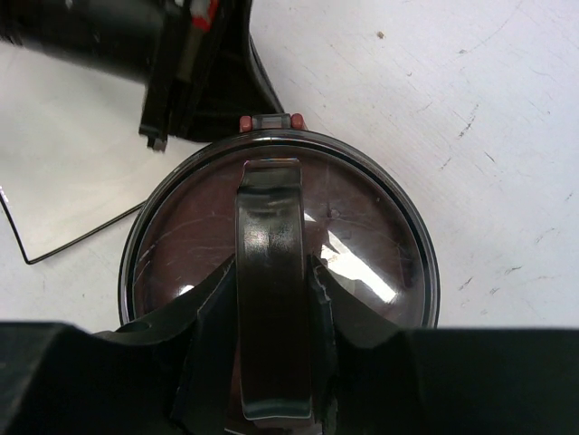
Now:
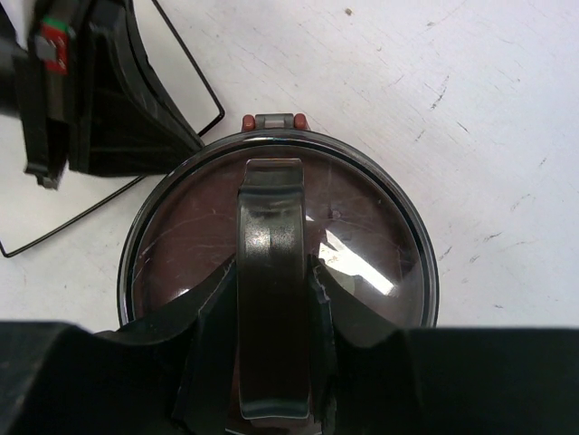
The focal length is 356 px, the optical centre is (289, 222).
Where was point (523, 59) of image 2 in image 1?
[554, 91]
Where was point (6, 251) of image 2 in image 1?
[29, 258]
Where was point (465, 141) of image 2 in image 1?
[491, 171]
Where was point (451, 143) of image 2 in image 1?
[477, 173]
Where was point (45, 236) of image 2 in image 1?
[67, 244]
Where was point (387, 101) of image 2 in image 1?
[415, 126]
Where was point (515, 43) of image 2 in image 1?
[547, 74]
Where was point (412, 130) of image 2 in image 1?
[439, 158]
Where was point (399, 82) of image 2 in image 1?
[428, 109]
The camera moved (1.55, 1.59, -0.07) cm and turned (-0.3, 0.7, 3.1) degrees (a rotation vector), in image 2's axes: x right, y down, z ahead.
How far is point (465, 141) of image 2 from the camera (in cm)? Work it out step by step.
Match in image 1: (491, 171)
Lens distortion: small
Corrected for the turn = (491, 171) rotated by (0.3, -0.7, -3.1) degrees = (482, 159)
Disparity in y = 159 - 141 = 18 px
Pixels from centre = 159 - 222 = -63 px
Depth = (focal length · move down - pixels from centre · move ahead) / disparity = (356 · 1.59 - (-63) · (-0.07)) / 18 = (566.04 - 4.41) / 18 = 561.63 / 18 = 31.2 cm
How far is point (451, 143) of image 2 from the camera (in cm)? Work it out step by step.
Match in image 1: (477, 173)
Lens distortion: small
Corrected for the turn = (477, 173) rotated by (0.3, -0.7, -3.1) degrees = (469, 161)
Disparity in x = 469 - 451 = 18 px
Pixels from centre = 469 - 289 = 180 px
Depth = (focal length · move right - pixels from centre · move ahead) / disparity = (356 · 1.55 - 180 · (-0.07)) / 18 = (551.8 - (-12.6)) / 18 = 564.4 / 18 = 31.4 cm
